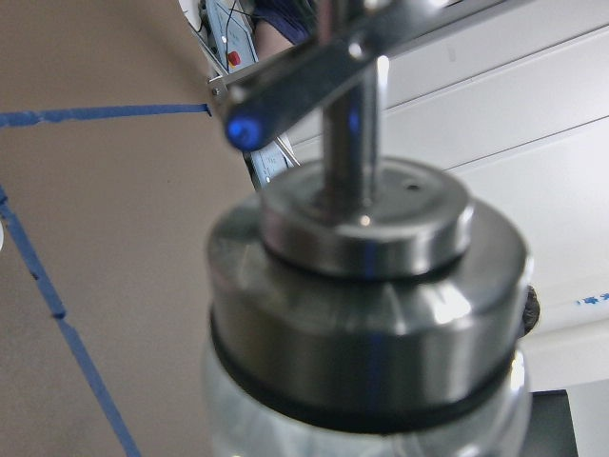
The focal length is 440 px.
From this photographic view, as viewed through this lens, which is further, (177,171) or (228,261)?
(177,171)

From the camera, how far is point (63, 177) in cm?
31.5

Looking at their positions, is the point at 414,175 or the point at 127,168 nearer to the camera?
the point at 414,175

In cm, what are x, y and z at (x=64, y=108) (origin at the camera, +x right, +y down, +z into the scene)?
(-18.5, -9.1, 33.7)

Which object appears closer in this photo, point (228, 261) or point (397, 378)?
point (397, 378)

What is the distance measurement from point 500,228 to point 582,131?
7.797 ft

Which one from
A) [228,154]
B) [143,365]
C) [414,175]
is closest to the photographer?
[414,175]

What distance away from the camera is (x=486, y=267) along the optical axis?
7.47 inches

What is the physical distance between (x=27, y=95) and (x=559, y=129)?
96.16 inches

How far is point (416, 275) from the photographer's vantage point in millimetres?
168

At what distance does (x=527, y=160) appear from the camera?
226.7 centimetres

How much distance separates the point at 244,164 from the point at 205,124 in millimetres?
98

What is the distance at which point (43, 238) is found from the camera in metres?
0.283

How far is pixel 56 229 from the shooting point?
296mm

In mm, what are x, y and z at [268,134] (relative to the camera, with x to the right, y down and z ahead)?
(-12, -30, 145)

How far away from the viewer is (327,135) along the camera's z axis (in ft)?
0.540

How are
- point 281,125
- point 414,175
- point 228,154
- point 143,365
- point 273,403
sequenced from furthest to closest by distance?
point 228,154 → point 143,365 → point 414,175 → point 273,403 → point 281,125

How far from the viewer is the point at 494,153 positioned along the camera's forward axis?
2.305 m

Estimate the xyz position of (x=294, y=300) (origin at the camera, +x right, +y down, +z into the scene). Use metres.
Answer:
(-0.004, 0.026, 0.157)

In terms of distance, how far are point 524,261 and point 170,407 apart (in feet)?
0.917

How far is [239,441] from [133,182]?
25.8 cm

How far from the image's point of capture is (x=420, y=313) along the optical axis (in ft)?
0.509

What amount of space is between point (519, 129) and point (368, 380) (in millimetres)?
2422
